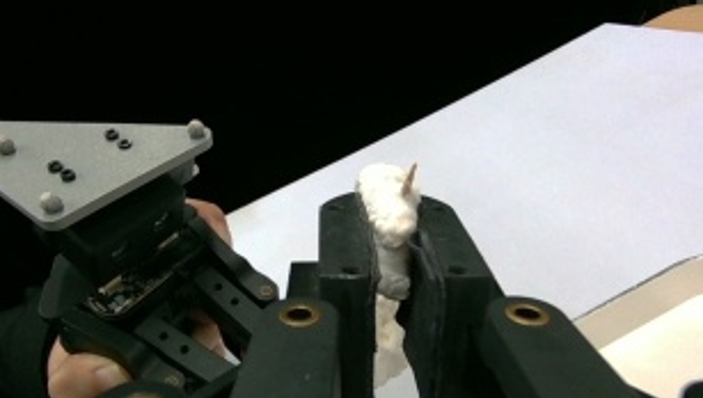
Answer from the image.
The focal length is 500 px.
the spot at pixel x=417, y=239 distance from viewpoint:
0.095 meters
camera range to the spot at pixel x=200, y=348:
0.195 meters
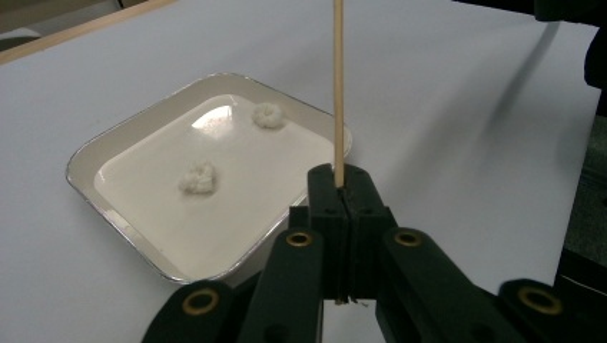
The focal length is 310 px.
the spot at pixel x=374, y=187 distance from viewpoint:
0.093 meters
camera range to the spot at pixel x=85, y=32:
0.382 meters
